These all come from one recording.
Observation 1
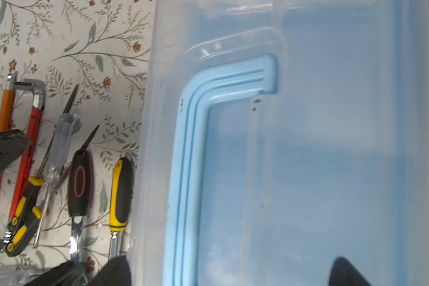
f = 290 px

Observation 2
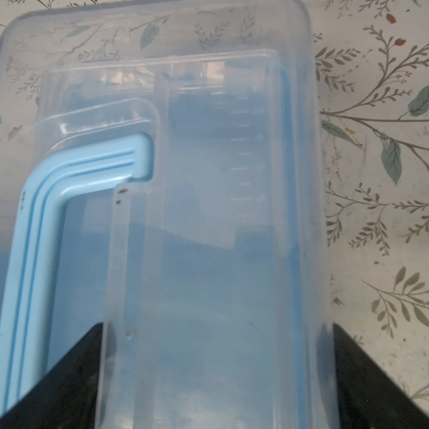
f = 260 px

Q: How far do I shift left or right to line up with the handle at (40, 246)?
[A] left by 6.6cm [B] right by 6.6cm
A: A
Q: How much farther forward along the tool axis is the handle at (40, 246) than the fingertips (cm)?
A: 1.9cm
